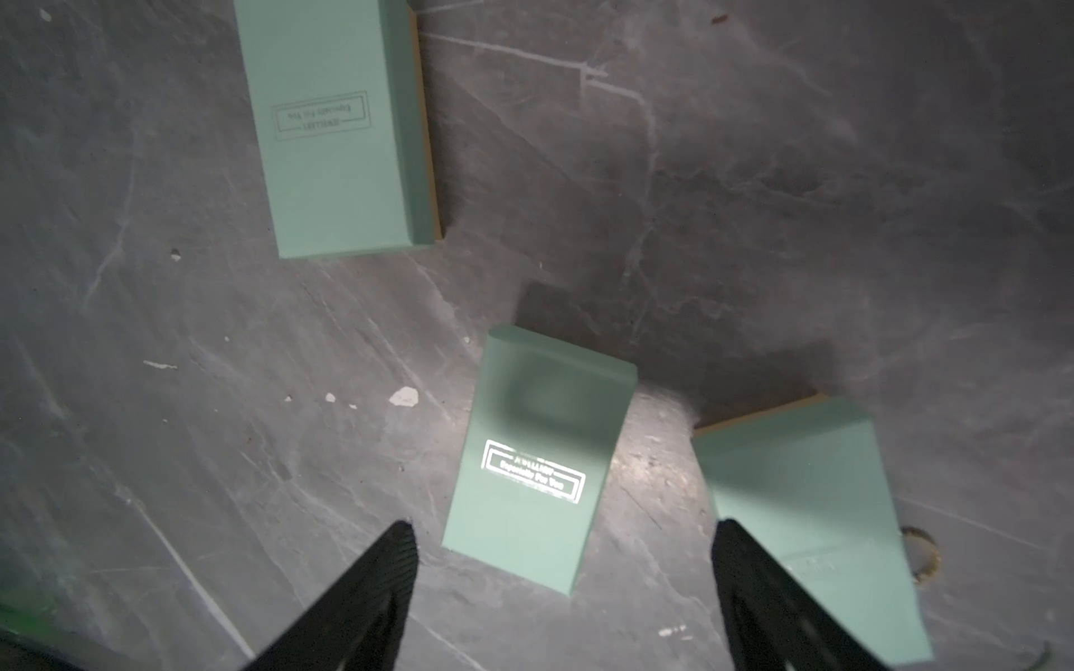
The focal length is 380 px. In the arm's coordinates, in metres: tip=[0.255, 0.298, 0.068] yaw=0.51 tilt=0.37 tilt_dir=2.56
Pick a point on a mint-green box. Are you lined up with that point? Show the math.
Mint-green box: at (554, 392)
Spot straight below the gripper: (571, 476)
Gap right in the image ≈ -0.006 m
Gap up in the image ≈ 0.026 m
Image right, in the arm's axes = (cos(yaw), sin(yaw)) = (cos(0.51), sin(0.51)) = (0.873, 0.488)
Image up, in the arm's axes = (-sin(yaw), cos(yaw)) = (-0.488, 0.873)
Move = gap right · image right + gap up · image up = -0.006 · (0.873, 0.488) + 0.026 · (-0.488, 0.873) = (-0.018, 0.020) m
Target = tip + move = (0.255, 0.298) + (-0.018, 0.020) = (0.237, 0.318) m
Length of the move = √((-0.018)² + 0.020²) = 0.027 m
Lined up (within 0.02 m)? 0.027 ≥ 0.02, so no
